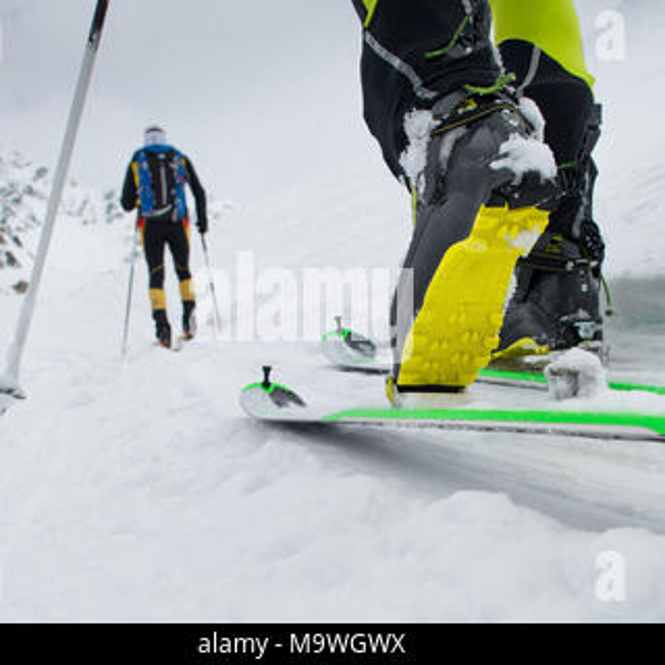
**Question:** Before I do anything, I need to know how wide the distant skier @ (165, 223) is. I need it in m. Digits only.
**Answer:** 0.600

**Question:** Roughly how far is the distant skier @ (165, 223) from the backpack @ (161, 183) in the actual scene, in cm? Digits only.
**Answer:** 33.5

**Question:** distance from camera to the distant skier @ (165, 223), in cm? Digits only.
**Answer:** 498.5

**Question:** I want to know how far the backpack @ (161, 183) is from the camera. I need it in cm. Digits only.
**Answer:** 491.4

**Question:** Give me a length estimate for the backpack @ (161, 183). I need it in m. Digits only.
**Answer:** 0.663

